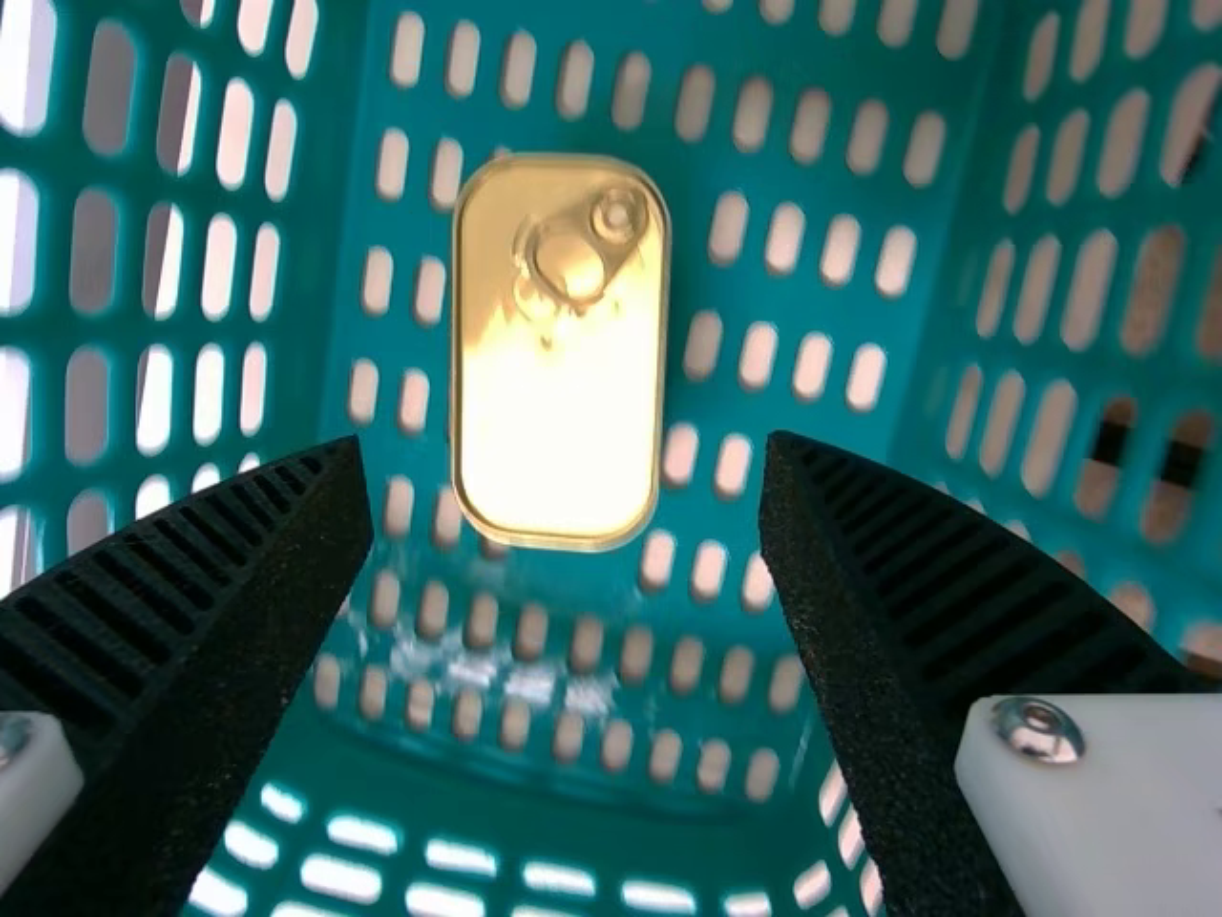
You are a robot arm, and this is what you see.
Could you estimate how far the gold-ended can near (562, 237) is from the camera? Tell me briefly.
About 7.8 in from the camera.

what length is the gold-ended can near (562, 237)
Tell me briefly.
It's about 4.2 in long.

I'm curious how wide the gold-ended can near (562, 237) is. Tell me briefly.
It measures about 2.3 in.

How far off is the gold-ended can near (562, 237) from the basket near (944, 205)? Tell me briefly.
That's roughly 4.8 in.

